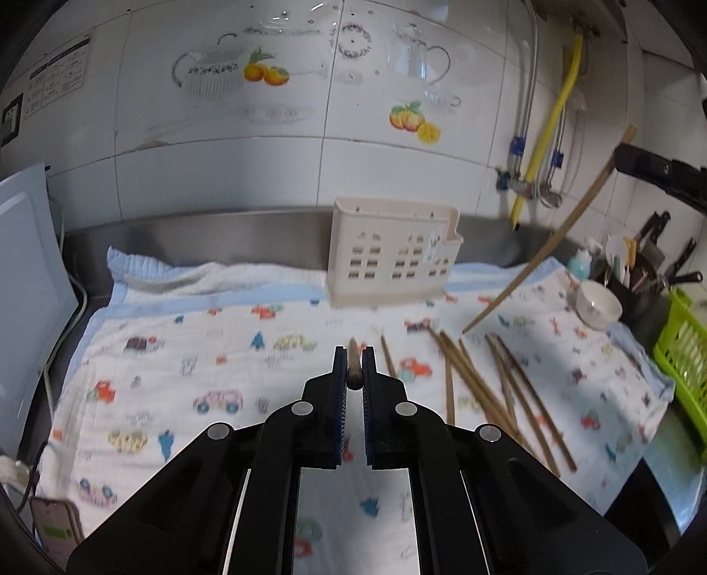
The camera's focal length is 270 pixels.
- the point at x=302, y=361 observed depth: 29.4 centimeters
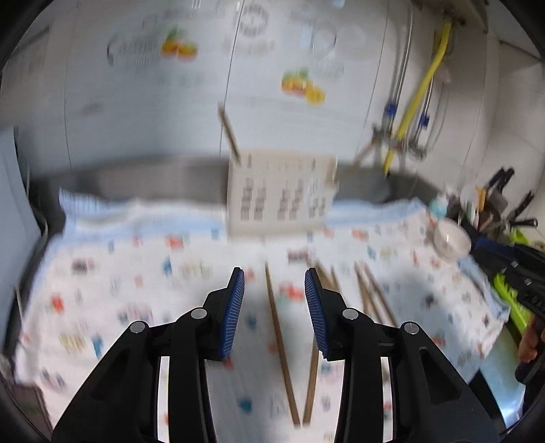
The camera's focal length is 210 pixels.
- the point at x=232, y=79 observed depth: 30.3 centimeters
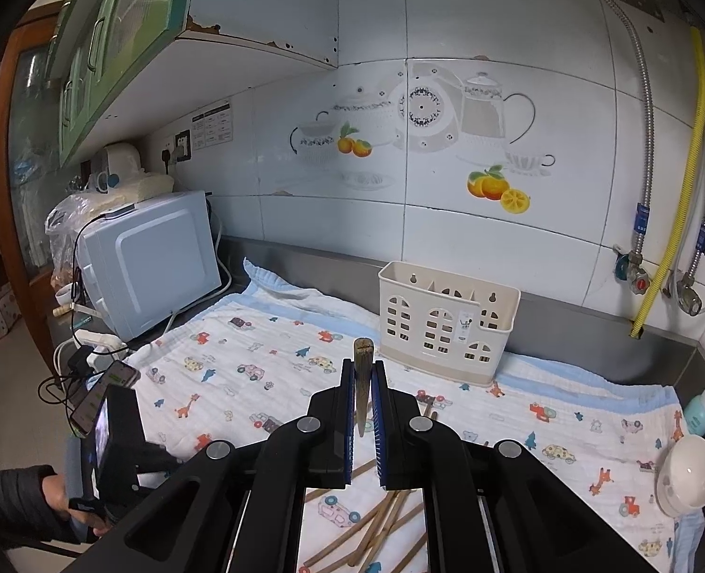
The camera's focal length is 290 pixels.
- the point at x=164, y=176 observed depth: 64.0 centimeters
